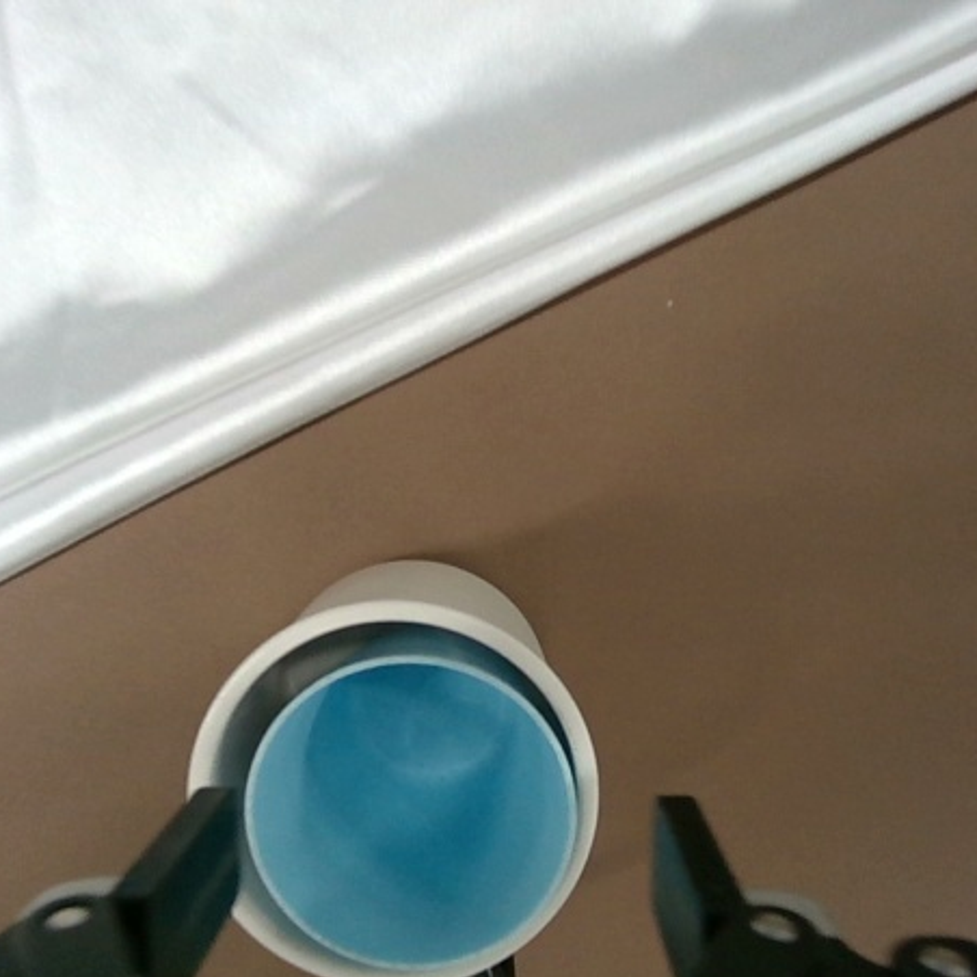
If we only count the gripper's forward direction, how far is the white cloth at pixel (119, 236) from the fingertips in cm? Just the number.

9.7

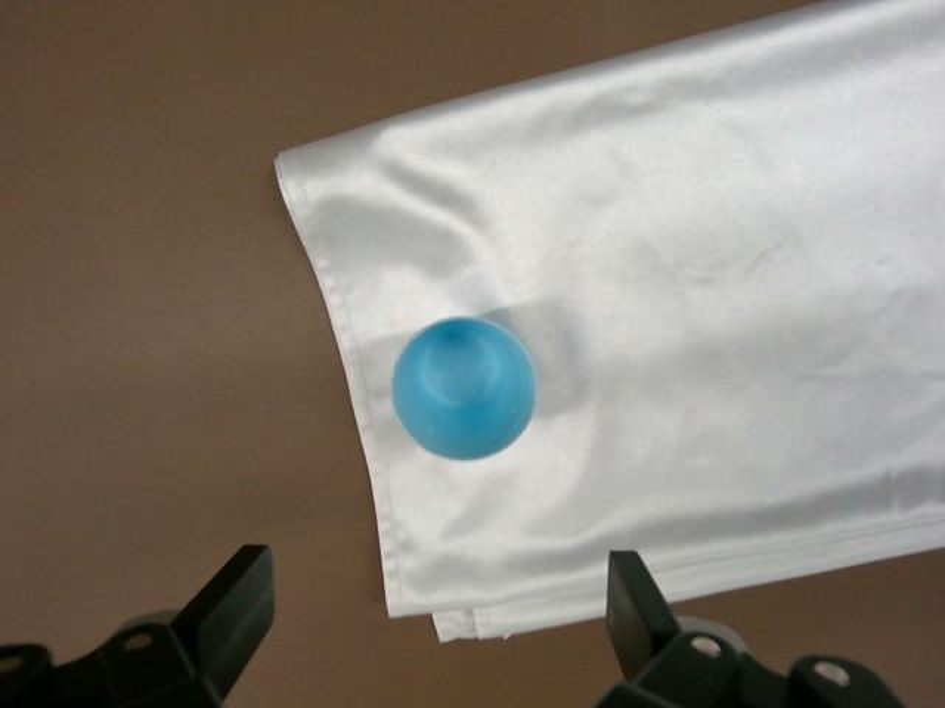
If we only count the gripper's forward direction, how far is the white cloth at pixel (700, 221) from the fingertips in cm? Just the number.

20.7

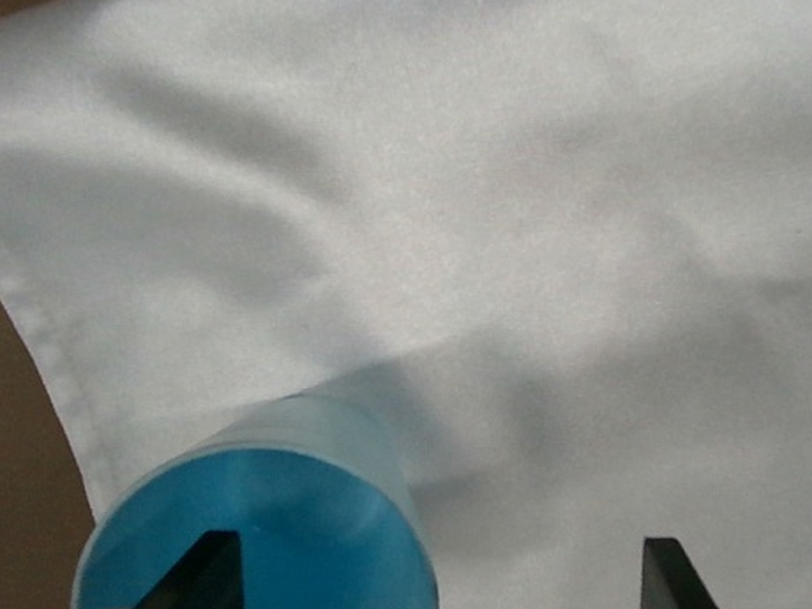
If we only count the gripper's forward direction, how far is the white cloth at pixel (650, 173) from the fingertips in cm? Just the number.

6.0

